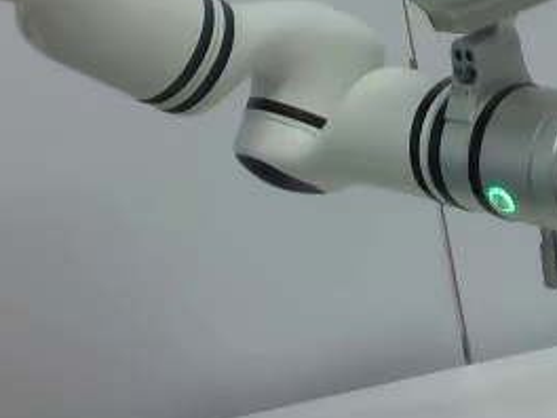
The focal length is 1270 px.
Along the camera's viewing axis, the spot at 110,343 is 90.3 centimetres out.
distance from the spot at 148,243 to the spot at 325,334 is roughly 13.8 centimetres
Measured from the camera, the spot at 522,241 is 89.6 centimetres away.
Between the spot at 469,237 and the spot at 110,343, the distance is 25.7 centimetres.
